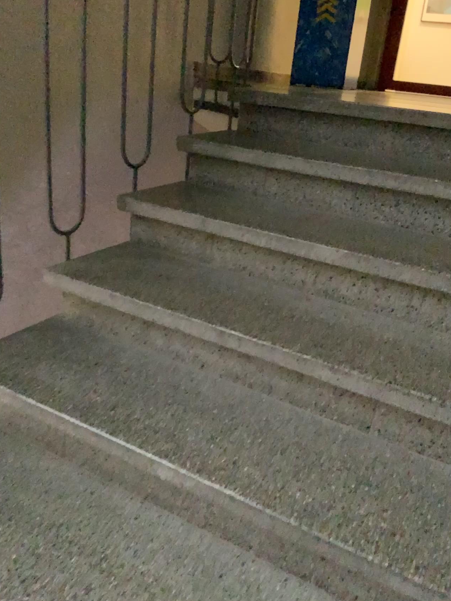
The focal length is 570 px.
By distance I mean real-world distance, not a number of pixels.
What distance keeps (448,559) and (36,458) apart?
35.2 inches

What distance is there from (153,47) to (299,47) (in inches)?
78.5

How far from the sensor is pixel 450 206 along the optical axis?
160 centimetres

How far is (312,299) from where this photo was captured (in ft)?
5.01

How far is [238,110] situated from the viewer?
214 cm

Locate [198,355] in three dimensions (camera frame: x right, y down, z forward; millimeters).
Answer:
(-68, 137, 1429)

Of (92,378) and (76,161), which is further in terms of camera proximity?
(76,161)

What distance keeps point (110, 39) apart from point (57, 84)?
363 mm

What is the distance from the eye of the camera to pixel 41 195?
2000 mm

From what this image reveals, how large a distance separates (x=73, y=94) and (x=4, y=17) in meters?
0.40

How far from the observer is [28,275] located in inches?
79.9

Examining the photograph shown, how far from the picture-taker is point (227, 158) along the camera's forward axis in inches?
73.9

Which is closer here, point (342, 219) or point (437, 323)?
point (437, 323)

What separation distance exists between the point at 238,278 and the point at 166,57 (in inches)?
65.5

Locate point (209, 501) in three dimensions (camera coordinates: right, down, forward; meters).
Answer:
(-0.03, 0.40, 1.13)

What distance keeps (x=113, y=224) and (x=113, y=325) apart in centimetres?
106

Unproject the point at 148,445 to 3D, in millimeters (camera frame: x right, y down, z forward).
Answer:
(-159, 297, 1166)

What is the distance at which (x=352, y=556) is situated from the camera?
3.17ft

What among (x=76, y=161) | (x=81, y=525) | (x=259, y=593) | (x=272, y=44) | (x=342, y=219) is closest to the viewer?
(x=259, y=593)

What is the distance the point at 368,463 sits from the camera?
1.18m

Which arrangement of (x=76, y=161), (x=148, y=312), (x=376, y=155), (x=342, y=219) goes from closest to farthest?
(x=148, y=312)
(x=342, y=219)
(x=376, y=155)
(x=76, y=161)

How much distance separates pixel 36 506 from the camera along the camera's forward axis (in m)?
1.20

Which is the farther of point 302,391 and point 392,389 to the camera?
point 302,391
